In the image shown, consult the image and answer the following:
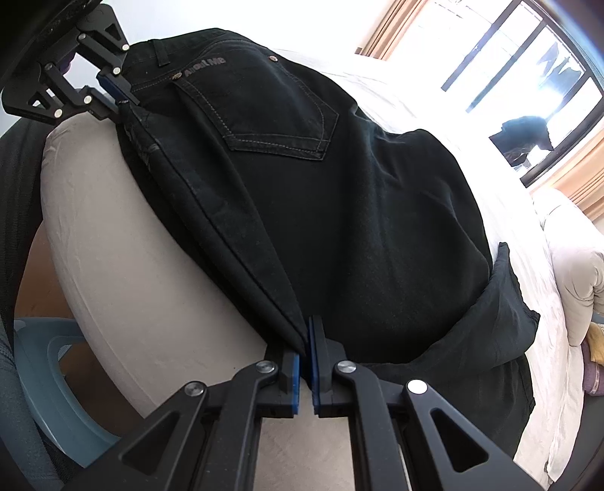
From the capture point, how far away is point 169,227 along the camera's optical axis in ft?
0.365

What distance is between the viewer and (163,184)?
10.4 centimetres

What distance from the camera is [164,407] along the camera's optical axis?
0.049 meters

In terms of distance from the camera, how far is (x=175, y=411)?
0.159 ft

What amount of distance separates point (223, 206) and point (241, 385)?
0.285 feet

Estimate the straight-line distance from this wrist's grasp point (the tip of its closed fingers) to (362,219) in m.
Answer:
0.075

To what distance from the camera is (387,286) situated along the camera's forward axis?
0.451ft

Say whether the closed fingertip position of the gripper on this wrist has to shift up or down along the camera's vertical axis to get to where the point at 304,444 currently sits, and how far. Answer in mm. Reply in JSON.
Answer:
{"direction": "down", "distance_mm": 68}

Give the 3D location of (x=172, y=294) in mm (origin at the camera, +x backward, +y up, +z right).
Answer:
(-104, -17, -65)

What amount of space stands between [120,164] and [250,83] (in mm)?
125

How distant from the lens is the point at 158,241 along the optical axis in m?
0.109

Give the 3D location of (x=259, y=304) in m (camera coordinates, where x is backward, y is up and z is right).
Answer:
(-0.097, -0.019, -0.018)

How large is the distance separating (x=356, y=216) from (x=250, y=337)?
0.097 meters

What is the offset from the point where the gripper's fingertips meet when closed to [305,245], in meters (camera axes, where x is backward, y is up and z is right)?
(-0.006, 0.045, 0.001)

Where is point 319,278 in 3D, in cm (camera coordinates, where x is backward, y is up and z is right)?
(-13.2, -1.0, 1.0)

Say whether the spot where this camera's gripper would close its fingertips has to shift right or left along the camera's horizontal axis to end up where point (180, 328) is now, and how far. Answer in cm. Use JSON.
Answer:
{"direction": "left", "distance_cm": 6.1}

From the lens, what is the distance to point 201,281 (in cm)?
11.1

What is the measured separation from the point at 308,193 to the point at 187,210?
78 millimetres

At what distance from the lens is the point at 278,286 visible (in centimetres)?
10.5

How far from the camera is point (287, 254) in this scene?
0.426 feet

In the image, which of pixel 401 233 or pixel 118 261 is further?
pixel 401 233

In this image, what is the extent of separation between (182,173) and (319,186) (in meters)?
0.089

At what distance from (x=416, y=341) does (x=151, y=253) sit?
0.561ft

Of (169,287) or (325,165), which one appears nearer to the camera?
(169,287)

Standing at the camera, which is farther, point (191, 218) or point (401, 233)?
point (401, 233)
